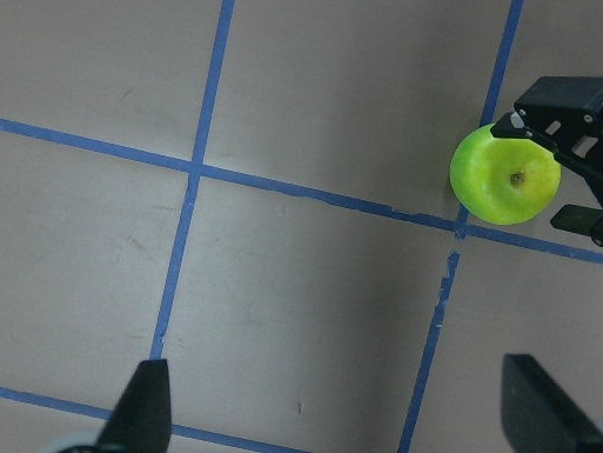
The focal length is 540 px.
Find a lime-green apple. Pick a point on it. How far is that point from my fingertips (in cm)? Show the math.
Where the fingertips would meet: at (332, 368), depth ≈ 16.0 cm
Lime-green apple: at (504, 179), depth ≈ 41.2 cm
Forward = object depth − fingertip depth = 41.2 − 16.0 = 25.2 cm
Right of the fingertips ≈ 15.0 cm
Down from the fingertips ≈ -5.2 cm
Distance = √(forward² + right² + down²) = √(25.2² + 15.0² + (-5.2)²) = 29.8 cm
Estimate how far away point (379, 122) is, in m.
0.473
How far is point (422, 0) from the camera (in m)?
0.463
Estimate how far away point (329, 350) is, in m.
0.492
